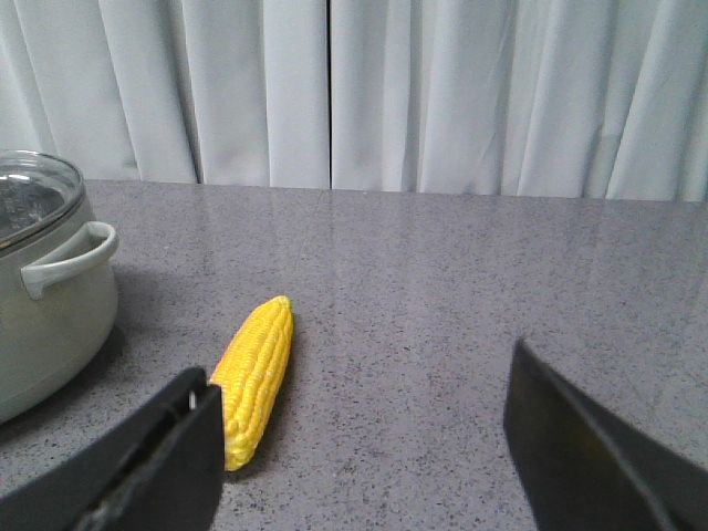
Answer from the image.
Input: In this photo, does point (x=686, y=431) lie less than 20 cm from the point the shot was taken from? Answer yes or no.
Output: no
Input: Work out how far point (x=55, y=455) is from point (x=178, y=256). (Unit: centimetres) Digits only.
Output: 28.2
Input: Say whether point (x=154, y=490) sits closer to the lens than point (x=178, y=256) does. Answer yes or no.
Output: yes
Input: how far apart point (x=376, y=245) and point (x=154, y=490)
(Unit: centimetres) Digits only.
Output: 56.7
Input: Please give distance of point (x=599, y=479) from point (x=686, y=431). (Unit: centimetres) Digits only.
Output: 38.8
